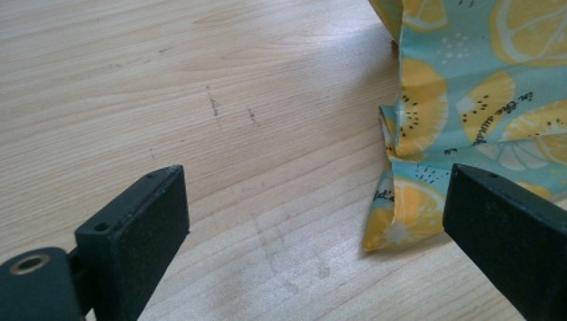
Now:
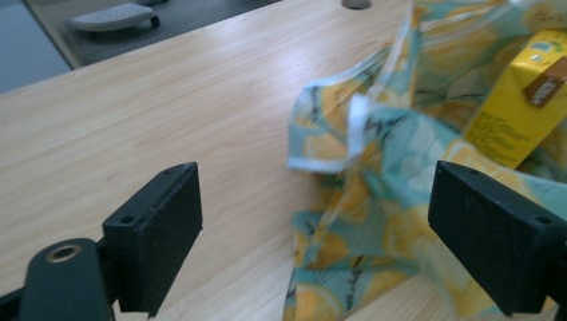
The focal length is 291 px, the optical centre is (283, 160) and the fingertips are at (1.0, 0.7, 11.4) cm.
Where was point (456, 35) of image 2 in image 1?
out of view
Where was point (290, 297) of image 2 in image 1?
[381, 198]
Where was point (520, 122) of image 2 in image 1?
out of view
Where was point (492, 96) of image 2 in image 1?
out of view
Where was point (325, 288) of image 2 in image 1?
[435, 189]
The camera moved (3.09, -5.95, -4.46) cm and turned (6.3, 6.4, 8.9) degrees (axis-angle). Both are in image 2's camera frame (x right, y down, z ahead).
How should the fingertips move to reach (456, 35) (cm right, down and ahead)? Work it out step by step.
Match in image 1: out of view, so can't triangulate
Depth by eye ≈ 20.3 cm
Right of the camera ≈ 12.2 cm
Down from the camera ≈ -8.8 cm
Offset = (right, down, depth) - fingertips = (12.2, -8.8, 20.3) - (1.0, 0.7, 11.4) = (11.2, -9.5, 8.9) cm
Between the fingers? no
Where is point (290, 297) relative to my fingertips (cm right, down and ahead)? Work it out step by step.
Match in image 1: (381, 198)
Lens distortion: small
With the camera's turn undone = (381, 198) rotated by (-6.3, -6.4, -8.9) degrees = (354, 216)
Shift in y = 216 - 297 = -81 px
Pixels from centre = 216 - 160 = 56 px
Depth = (focal length * move down - pixels from centre * move ahead) / shift = (291 * (-5.95) - 56 * (-4.46)) / (-81) = (-1731.45 - (-249.76)) / (-81) = -1481.69 / (-81) = 18.3 cm
Right of the camera = (x - centre x) * depth / focal length = (290 - 283) * 18.3 / 291 = 0.4 cm
Down from the camera = (y - centre y) * depth / focal length = (297 - 160) * 18.3 / 291 = 8.6 cm
Offset = (right, down, depth) - fingertips = (0.4, 8.6, 18.3) - (1.0, 0.7, 11.4) = (-0.6, 7.9, 6.9) cm
Between the fingers? no
